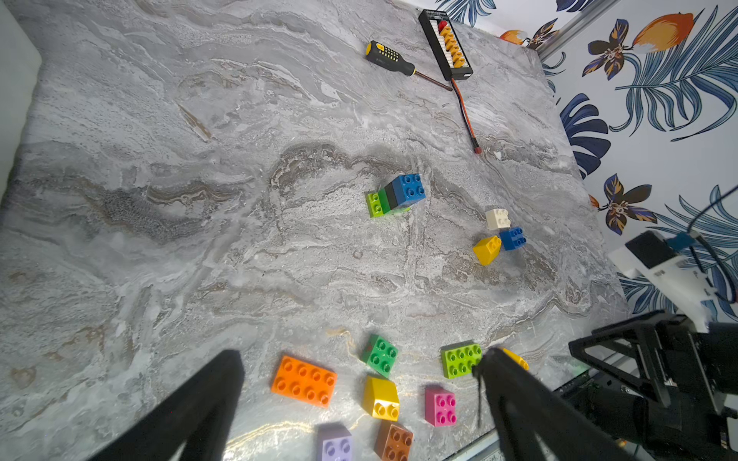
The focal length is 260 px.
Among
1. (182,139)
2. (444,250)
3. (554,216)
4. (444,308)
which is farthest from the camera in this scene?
(554,216)

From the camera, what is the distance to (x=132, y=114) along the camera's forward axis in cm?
27.6

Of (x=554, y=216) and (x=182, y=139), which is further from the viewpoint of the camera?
(x=554, y=216)

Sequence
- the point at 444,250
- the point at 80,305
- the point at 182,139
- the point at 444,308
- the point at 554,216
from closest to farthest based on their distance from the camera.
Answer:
the point at 80,305, the point at 182,139, the point at 444,308, the point at 444,250, the point at 554,216

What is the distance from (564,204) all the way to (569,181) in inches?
2.98

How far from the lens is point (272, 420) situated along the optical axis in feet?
0.847

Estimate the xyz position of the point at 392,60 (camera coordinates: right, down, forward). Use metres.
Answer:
(0.049, -0.250, 0.437)

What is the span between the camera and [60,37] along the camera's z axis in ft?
0.874

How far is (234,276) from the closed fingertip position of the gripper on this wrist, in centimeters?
22.7

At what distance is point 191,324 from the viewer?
25.1 centimetres

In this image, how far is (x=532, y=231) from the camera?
0.504 meters

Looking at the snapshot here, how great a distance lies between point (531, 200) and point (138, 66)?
659mm

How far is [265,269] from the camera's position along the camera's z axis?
0.952ft

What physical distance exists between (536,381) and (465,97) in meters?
0.553

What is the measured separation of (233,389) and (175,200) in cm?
24.7

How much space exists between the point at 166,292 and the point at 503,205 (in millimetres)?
522

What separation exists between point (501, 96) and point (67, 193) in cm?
72.5

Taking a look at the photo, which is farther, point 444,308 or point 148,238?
point 444,308

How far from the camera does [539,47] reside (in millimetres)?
744

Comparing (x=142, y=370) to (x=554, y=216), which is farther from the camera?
(x=554, y=216)

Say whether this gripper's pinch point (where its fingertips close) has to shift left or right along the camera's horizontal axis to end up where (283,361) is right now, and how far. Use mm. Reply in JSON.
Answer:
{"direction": "left", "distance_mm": 83}

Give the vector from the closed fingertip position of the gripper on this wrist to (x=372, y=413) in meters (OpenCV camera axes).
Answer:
(0.010, 0.145, 0.181)

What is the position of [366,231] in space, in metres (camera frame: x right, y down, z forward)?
(0.005, 0.017, 0.355)

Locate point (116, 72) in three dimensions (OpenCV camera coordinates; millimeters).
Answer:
(-268, -147, 279)

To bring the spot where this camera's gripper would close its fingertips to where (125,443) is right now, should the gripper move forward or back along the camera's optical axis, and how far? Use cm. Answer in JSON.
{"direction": "back", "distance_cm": 3.8}

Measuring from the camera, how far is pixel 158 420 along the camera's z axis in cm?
6.2

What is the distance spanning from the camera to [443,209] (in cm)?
42.4
